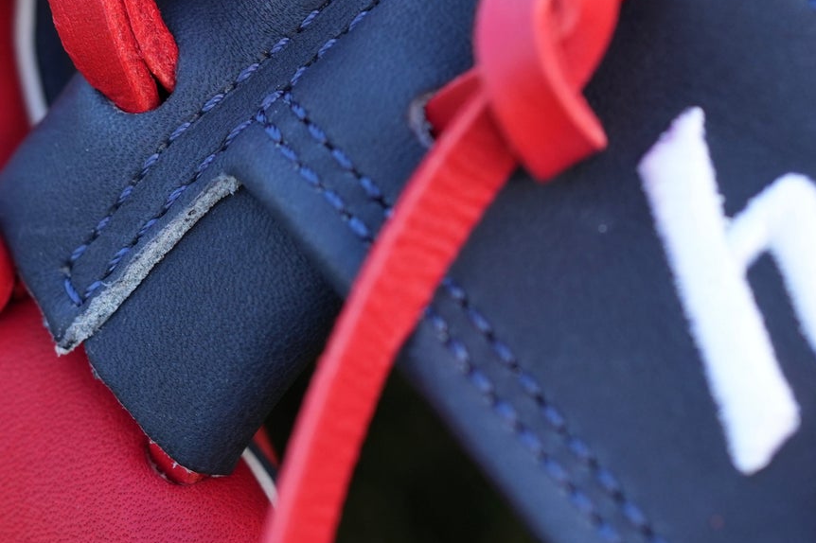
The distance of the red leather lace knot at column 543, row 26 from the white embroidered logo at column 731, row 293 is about 26 mm.
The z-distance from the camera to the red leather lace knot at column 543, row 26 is 147 mm.
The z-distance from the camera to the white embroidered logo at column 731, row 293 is 157 mm.
